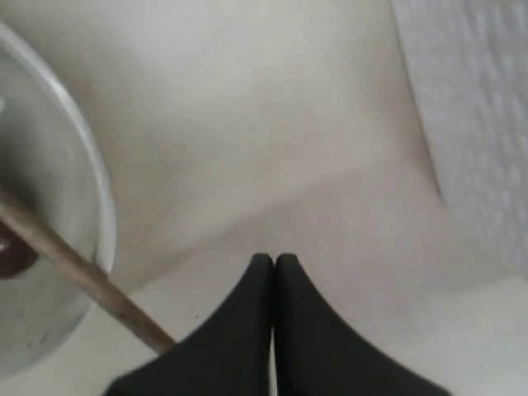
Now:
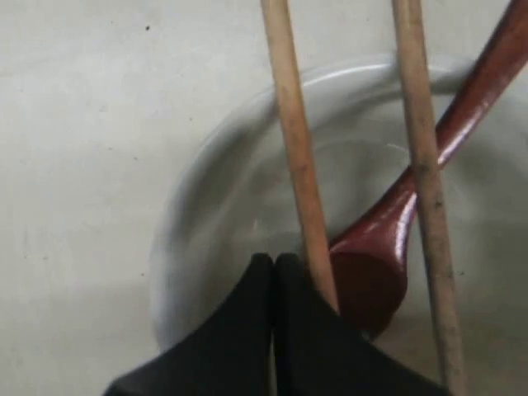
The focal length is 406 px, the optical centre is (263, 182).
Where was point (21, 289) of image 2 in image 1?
out of view
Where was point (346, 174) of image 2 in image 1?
out of view
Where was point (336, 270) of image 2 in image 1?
out of view
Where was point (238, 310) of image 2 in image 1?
on the gripper
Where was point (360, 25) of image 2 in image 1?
out of view
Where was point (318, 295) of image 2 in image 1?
on the gripper
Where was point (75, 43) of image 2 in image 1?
out of view
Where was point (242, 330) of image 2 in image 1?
on the gripper
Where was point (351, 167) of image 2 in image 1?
out of view
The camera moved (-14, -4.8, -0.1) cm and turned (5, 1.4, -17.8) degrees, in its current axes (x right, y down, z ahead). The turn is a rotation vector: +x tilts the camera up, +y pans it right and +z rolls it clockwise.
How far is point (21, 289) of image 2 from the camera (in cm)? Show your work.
In image 1: out of view, so can't triangulate
Estimated depth ≈ 17.1 cm
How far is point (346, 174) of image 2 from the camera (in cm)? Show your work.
In image 1: out of view, so can't triangulate
Estimated depth ≈ 15.4 cm
